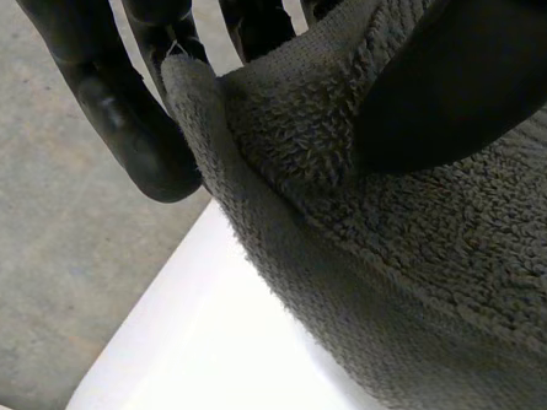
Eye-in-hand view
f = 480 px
**Question:** For this image, determine the depth of the surface at column 54, row 370.
1: 55 cm
2: 94 cm
**Answer:** 1

**Question:** For this image, determine the depth of the surface at column 132, row 403.
1: 10 cm
2: 5 cm
3: 41 cm
4: 20 cm
**Answer:** 3

**Question:** For this image, determine the depth of the surface at column 28, row 220.
1: 26 cm
2: 197 cm
3: 100 cm
4: 51 cm
**Answer:** 4

**Question:** For this image, determine the depth of the surface at column 85, row 388.
1: 112 cm
2: 53 cm
**Answer:** 2

**Question:** For this image, determine the depth of the surface at column 160, row 372.
1: 63 cm
2: 25 cm
3: 40 cm
**Answer:** 3

